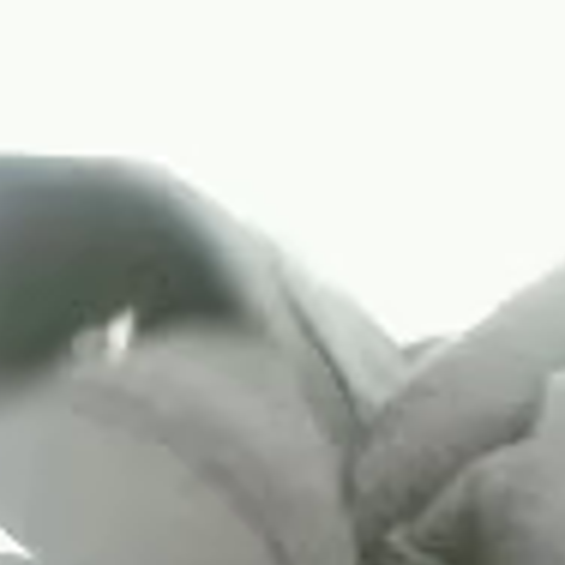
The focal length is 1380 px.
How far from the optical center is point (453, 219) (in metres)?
0.422

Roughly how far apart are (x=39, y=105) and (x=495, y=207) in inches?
5.96

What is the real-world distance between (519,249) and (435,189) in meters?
0.032

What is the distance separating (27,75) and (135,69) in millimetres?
36

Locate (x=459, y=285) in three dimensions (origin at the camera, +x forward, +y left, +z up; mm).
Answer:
(418, -53, -1)

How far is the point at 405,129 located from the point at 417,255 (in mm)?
40

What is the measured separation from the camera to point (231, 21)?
1.466ft

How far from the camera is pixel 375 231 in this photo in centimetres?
42.6

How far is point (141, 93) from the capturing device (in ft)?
1.472

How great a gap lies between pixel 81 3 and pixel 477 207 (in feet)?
0.479

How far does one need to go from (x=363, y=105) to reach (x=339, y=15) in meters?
0.030

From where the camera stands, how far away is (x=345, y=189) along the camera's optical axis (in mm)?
430

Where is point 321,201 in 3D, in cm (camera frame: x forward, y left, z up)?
(43.1, -1.2, 2.5)

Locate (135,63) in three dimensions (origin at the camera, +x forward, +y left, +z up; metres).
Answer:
(0.450, 0.047, 0.070)

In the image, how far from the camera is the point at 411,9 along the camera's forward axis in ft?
1.431

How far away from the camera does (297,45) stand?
1.448 ft

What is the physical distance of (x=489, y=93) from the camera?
16.80 inches

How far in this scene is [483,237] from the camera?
16.49 inches
